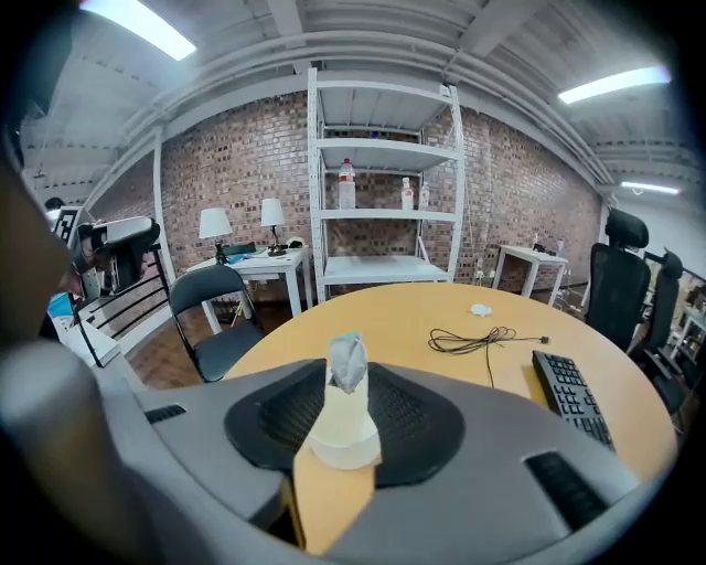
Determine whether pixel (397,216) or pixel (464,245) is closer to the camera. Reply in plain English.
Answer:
Out of pixel (397,216) and pixel (464,245), closest to the camera is pixel (397,216).
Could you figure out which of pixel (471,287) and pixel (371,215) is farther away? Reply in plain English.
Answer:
Between pixel (471,287) and pixel (371,215), the object deeper in the scene is pixel (371,215).
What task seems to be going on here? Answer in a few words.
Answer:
Gripping a pale object over a table
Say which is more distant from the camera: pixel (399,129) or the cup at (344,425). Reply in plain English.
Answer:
Comparing how far pixel (399,129) and the cup at (344,425) are from the camera, the farther is pixel (399,129).
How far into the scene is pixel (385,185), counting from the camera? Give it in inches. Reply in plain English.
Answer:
Pixel (385,185) lies at roughly 53.8 inches from the camera.
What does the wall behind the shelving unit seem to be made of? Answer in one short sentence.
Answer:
It seems to be made of brick.
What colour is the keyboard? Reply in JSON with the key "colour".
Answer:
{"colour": "black"}
